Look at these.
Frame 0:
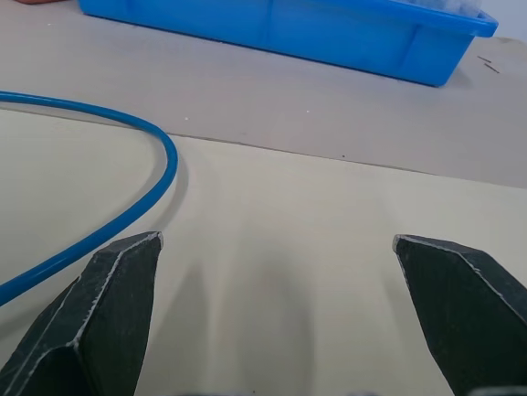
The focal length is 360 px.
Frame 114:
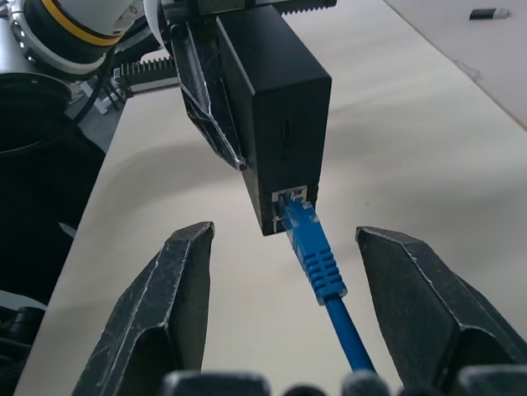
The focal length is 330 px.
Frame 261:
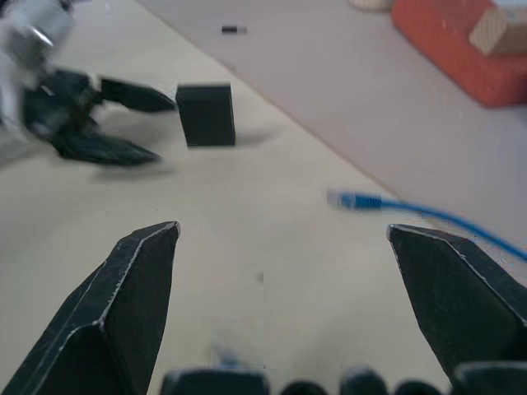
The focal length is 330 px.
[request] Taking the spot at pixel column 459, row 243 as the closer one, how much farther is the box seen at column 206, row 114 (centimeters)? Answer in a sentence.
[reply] The extra depth of the box seen at column 206, row 114 over the spot at pixel column 459, row 243 is 18.9 cm.
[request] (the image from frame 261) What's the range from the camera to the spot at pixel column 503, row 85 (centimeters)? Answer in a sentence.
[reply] Measured from the camera, the spot at pixel column 503, row 85 is 31.3 cm away.
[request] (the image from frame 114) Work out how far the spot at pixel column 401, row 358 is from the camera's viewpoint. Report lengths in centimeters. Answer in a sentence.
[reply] The range from the camera to the spot at pixel column 401, row 358 is 7.5 cm.
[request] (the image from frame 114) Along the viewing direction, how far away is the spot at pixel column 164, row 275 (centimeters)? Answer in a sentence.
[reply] Along the camera's viewing axis, the spot at pixel column 164, row 275 is 6.8 cm out.
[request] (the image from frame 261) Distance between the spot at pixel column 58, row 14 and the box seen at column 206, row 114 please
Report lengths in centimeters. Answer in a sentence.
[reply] The actual distance between the spot at pixel column 58, row 14 and the box seen at column 206, row 114 is close to 12.3 cm.
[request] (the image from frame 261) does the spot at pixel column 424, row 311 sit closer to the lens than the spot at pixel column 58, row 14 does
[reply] yes
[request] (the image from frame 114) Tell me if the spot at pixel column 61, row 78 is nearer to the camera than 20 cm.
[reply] no
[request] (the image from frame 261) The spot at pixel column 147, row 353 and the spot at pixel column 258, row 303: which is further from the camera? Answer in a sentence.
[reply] Looking at the spot at pixel column 147, row 353 and the spot at pixel column 258, row 303, the one further back is the spot at pixel column 258, row 303.
